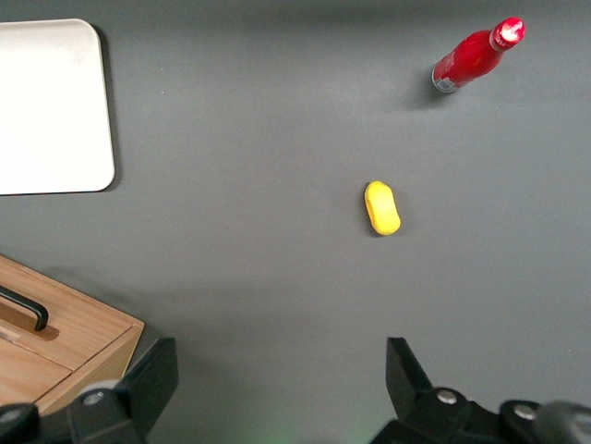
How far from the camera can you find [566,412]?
0.152 meters

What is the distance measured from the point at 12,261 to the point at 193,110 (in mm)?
409

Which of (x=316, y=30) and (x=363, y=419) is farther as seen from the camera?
(x=363, y=419)

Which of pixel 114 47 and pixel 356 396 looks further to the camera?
pixel 356 396

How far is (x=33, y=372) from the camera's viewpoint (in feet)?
1.382

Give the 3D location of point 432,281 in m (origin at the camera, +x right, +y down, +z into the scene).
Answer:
(0.222, 0.098, 0.592)

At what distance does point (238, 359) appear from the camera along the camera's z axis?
62.2 cm

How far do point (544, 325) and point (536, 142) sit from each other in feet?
1.000

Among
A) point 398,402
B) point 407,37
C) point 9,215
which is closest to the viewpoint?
point 398,402

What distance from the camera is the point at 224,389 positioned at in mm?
631

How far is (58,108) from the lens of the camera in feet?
1.865

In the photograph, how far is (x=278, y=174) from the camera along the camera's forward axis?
1.886 ft

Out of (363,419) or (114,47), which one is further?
(363,419)

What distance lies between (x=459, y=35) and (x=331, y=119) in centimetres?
23.0

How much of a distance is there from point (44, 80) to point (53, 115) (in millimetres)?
55

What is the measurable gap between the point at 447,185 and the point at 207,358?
501 millimetres

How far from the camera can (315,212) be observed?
582 mm

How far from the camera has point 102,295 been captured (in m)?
0.613

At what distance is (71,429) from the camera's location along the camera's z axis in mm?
85

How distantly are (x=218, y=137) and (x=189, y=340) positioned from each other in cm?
35.2

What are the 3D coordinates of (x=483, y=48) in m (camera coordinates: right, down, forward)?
(0.206, -0.195, 0.395)

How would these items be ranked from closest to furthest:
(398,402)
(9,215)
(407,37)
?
(398,402) < (407,37) < (9,215)

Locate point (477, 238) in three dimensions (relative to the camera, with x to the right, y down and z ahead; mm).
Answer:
(291, 26, 579)
